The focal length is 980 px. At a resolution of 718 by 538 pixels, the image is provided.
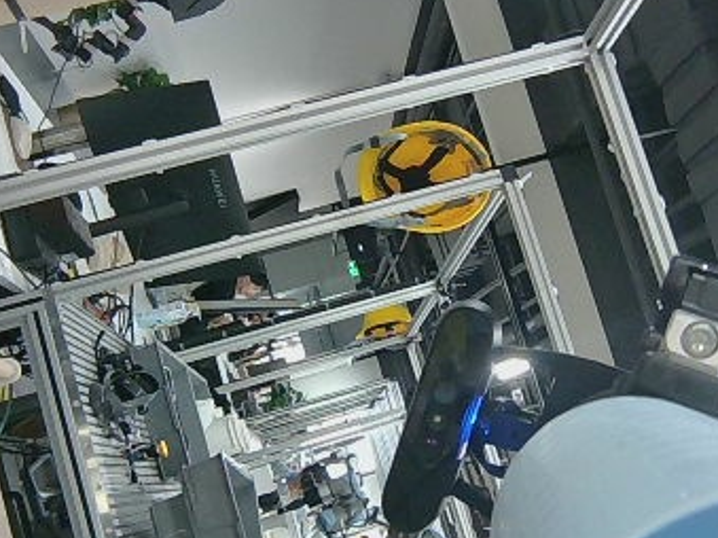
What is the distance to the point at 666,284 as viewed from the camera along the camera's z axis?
248 mm

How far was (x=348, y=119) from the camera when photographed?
4.330 feet

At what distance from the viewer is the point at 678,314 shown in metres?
0.234

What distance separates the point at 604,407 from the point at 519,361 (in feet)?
0.467

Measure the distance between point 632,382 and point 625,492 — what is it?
0.099 meters

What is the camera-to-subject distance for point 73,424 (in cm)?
178.8

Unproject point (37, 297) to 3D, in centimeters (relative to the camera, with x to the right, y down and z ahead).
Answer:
(-59.1, 5.4, 185.9)

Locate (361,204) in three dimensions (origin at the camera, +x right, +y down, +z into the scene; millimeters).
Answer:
(5, -126, 1935)

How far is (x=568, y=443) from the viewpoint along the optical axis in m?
0.196

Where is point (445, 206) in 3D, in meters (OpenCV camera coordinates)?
(0.176, -0.126, 1.991)

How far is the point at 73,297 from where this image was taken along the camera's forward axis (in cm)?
188.9

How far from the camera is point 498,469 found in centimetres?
35.9

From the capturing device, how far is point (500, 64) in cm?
132.6

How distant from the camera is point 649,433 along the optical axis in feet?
0.580
